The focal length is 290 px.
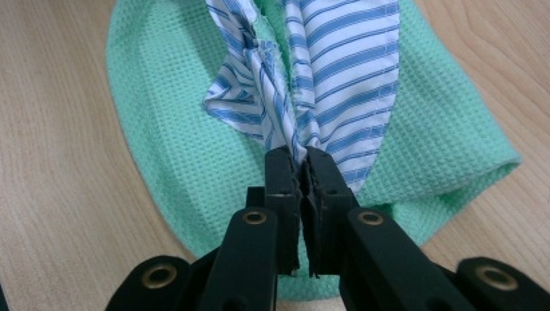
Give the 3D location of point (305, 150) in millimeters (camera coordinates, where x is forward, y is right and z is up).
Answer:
(92, 10, 2)

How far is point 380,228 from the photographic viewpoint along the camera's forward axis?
0.065 m

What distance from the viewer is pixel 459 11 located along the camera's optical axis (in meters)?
0.171

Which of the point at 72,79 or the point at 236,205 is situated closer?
the point at 236,205

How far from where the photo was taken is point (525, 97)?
0.159 meters

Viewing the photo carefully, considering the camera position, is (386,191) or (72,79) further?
(72,79)

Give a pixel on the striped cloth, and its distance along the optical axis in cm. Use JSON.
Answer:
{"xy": [336, 66], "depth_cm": 10.8}

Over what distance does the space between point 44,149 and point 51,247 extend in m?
0.040

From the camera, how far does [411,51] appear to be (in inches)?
4.86

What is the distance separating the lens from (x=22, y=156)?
11.5 cm

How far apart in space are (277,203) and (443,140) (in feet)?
0.259

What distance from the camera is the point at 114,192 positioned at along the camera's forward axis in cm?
11.6

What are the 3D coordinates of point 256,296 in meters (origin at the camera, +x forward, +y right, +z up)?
(0.048, -0.003, -0.023)

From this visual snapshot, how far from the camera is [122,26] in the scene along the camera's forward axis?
0.133 meters

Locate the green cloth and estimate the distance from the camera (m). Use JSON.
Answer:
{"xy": [169, 113], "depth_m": 0.121}

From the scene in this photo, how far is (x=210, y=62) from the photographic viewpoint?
0.123 meters

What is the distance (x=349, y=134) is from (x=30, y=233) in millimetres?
125

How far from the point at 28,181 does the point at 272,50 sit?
10.8cm

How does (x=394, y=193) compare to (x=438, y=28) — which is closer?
(x=394, y=193)
